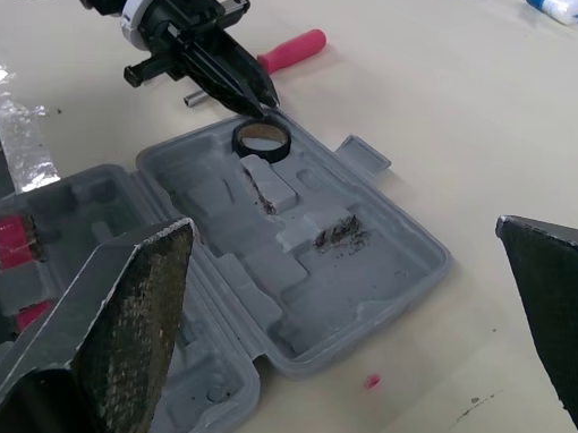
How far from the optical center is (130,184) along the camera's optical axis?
0.296 m

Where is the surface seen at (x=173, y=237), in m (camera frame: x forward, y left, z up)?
(0.091, 0.023, -0.004)

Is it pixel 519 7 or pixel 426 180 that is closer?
pixel 426 180

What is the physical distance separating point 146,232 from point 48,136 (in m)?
0.342

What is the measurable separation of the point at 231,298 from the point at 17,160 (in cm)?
23.4

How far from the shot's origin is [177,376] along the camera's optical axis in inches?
8.35

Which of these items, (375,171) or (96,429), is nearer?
(96,429)

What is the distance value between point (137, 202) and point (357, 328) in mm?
159

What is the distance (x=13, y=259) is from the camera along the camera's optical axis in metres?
0.256

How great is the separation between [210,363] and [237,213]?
10.1 cm

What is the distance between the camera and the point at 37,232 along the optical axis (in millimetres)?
281

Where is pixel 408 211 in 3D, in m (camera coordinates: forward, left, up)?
(0.304, -0.082, 0.004)

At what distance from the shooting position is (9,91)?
0.423 m

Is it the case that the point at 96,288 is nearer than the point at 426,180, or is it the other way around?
the point at 96,288

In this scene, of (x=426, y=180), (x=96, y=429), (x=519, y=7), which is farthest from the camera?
(x=519, y=7)

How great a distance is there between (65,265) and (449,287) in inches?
8.83

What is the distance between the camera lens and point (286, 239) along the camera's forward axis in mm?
267

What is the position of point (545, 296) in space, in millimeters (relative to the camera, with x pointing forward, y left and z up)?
(82, -49, -15)

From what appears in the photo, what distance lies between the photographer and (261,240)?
10.61 inches

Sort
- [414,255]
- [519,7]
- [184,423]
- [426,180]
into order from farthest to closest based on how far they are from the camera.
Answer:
1. [519,7]
2. [426,180]
3. [414,255]
4. [184,423]

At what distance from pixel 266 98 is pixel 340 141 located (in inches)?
2.73

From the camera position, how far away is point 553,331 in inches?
3.15

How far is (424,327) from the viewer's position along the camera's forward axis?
0.787ft
